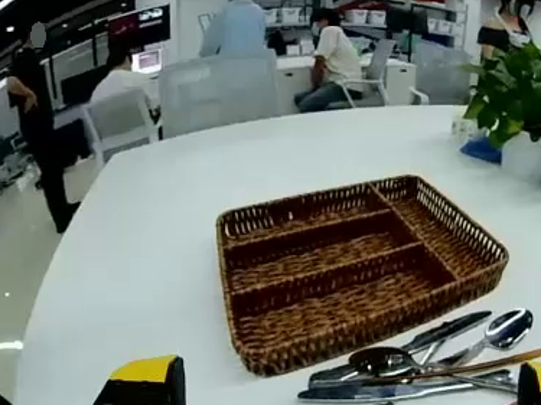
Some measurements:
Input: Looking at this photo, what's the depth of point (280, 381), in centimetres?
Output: 27.4 cm
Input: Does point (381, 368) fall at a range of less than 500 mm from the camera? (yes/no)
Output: yes
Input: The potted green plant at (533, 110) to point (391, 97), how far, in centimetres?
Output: 239.0 cm
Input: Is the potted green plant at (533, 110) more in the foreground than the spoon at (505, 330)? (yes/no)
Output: no
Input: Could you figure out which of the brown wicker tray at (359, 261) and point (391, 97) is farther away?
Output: point (391, 97)
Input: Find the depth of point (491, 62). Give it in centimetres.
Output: 48.5 cm
